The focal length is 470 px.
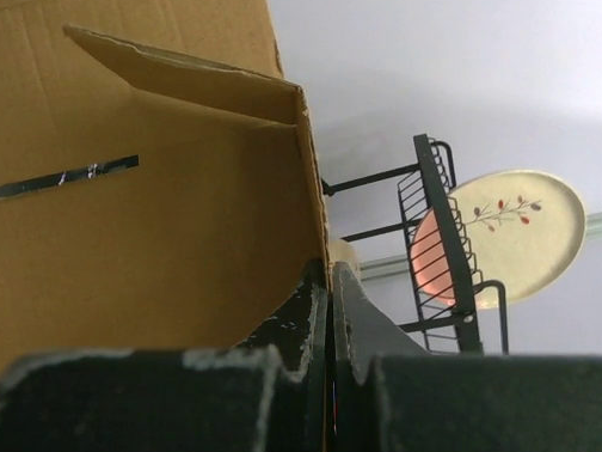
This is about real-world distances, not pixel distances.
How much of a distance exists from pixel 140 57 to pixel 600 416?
0.544ft

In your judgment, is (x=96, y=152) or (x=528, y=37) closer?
(x=96, y=152)

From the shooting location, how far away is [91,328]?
18.5cm

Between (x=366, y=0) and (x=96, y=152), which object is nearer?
(x=96, y=152)

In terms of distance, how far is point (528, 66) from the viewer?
586 millimetres

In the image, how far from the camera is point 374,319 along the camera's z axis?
0.09 meters

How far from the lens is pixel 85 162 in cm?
18.1

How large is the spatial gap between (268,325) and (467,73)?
600 millimetres

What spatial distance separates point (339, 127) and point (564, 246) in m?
0.34

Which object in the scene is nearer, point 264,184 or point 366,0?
point 264,184

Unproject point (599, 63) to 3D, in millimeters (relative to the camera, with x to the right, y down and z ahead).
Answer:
(392, -213, 577)

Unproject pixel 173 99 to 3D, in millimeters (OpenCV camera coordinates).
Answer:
(-47, -47, 177)

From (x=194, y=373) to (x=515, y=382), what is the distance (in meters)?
0.02

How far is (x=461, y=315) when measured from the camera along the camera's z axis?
42.3 cm

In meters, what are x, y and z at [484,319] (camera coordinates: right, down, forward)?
(0.286, 0.146, 0.716)

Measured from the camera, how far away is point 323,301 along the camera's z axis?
0.10m

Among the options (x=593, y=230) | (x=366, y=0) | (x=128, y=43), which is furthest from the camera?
(x=593, y=230)

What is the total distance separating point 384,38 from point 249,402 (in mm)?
607

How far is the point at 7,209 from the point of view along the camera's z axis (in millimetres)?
186

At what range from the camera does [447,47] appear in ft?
1.90

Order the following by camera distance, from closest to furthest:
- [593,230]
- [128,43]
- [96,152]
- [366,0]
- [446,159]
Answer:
[128,43]
[96,152]
[366,0]
[446,159]
[593,230]

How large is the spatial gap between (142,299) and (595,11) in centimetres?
61.7

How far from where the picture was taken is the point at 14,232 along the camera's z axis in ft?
0.61
